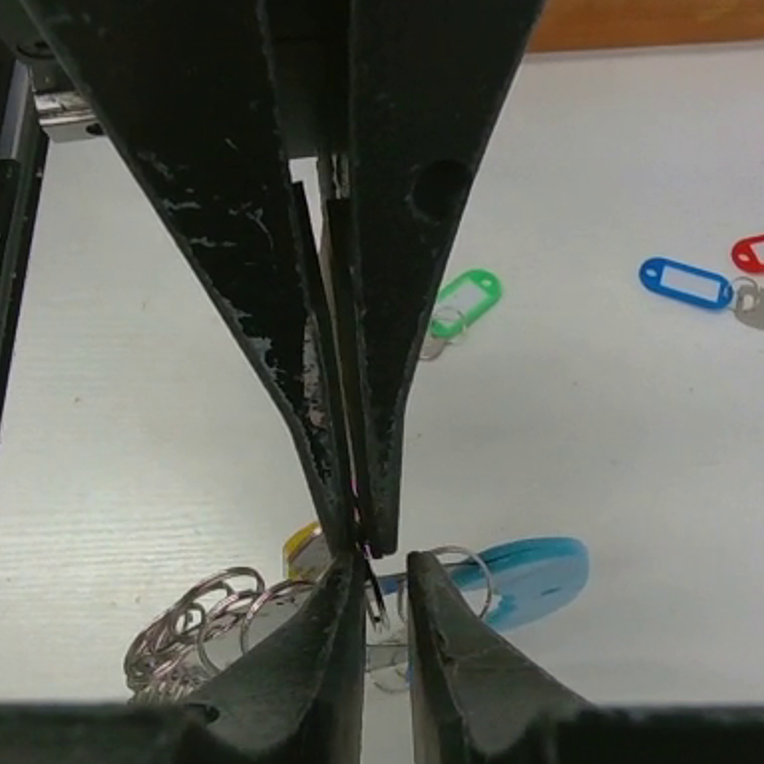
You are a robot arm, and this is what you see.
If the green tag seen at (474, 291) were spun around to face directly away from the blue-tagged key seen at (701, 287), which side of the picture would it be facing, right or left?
left

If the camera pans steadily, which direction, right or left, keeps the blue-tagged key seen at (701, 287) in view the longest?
right

